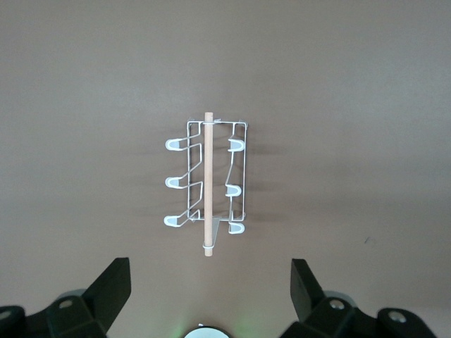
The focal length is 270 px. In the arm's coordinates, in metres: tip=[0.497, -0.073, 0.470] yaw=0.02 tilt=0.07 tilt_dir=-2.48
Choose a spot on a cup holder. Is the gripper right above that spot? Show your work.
Cup holder: at (206, 184)
Where the gripper would land: (234, 172)
Offset right in the image: about -0.042 m
Offset up in the image: about 0.005 m, after correcting for the viewing angle (in raw pixels, the point is below the landing spot)
Image right, in the arm's axes = (cos(yaw), sin(yaw)) = (cos(0.02), sin(0.02)) = (1.000, 0.020)
Image up, in the arm's axes = (-sin(yaw), cos(yaw)) = (-0.020, 1.000)
Move = offset right * image right + offset up * image up = -0.042 * (1.000, 0.020) + 0.005 * (-0.020, 1.000) = (-0.042, 0.004) m
New position = tip + move = (0.497, -0.073) + (-0.042, 0.004) = (0.455, -0.069) m
Distance to move = sqrt((-0.042)^2 + 0.004^2) = 0.042 m
Lined up (within 0.02 m)? 0.042 >= 0.02, so no
